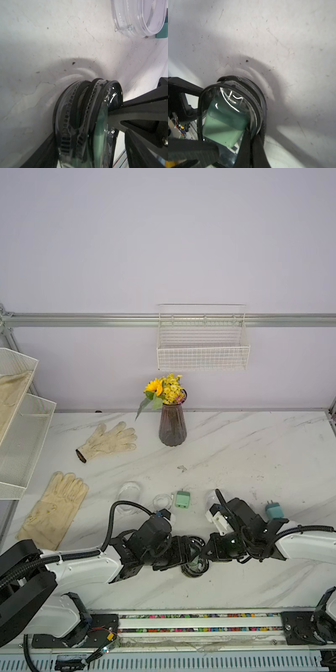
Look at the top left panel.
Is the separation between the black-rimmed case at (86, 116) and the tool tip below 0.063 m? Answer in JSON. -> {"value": true}
